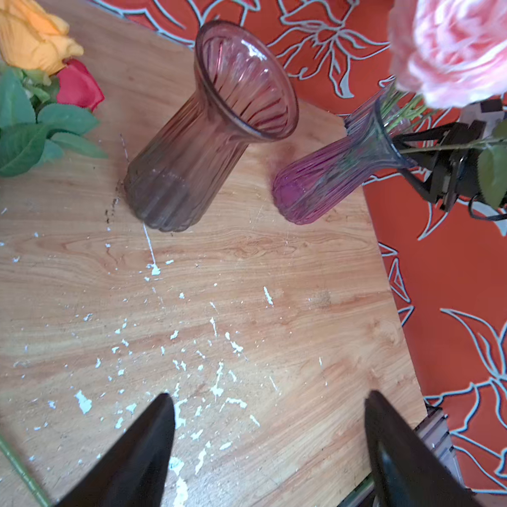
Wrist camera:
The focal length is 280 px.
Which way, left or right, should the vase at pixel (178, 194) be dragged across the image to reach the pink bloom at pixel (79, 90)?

left

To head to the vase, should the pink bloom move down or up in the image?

down

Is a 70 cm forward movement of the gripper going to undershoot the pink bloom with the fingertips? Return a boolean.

false

